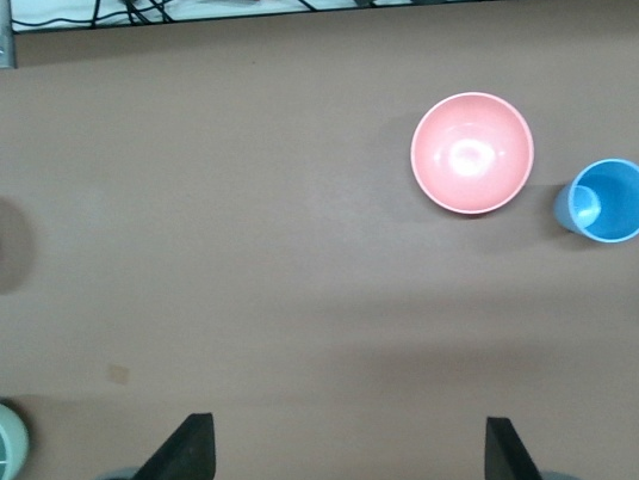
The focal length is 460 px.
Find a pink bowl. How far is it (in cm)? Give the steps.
Position in the image: (472, 142)
Edges: (411, 152), (533, 152)
Span in pixels = 533 - 411 = 122 px
True span ≈ 13.9 cm
Depth = focal length * true span / span in pixels = 460 * 13.9 / 122 = 52.4 cm
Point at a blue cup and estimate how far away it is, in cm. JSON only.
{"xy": [608, 203], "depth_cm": 54.5}
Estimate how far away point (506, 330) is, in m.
0.58
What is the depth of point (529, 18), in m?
0.57
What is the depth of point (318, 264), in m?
0.60
